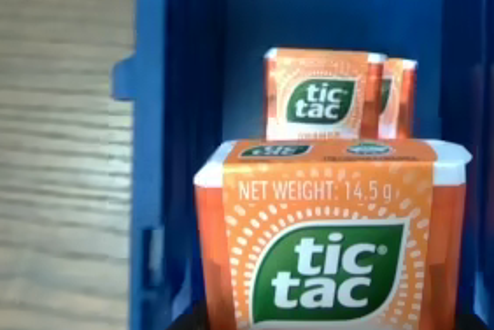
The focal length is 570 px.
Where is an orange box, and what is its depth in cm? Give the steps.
Pixel: (326, 213)
Edges: (207, 289), (456, 289)
Apparent span = 456 − 207 = 249 px
Real span ≈ 3.4 cm
Distance = focal length × real span ÷ apparent span = 570 × 3.4 ÷ 249 = 7.8 cm
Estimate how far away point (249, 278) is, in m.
0.075
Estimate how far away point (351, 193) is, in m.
0.074
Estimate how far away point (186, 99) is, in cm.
15.0
